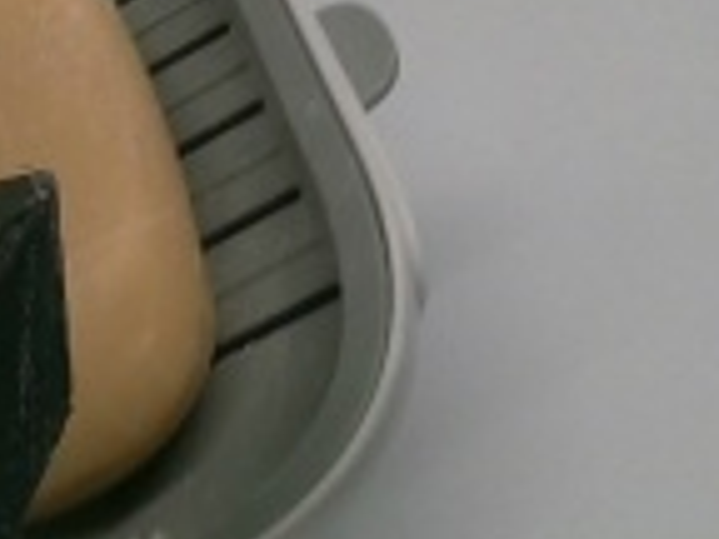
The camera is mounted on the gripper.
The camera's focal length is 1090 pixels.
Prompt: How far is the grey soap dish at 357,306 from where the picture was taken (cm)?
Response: It's roughly 14.6 cm from the lens.

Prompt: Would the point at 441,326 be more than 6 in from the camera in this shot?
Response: Yes

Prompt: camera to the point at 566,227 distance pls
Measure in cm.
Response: 21.5 cm.

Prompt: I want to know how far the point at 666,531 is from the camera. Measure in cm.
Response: Roughly 18.7 cm from the viewpoint.

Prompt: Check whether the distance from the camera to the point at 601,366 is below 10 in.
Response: Yes

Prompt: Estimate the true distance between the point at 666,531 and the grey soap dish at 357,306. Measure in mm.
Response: About 77 mm, straight-line.

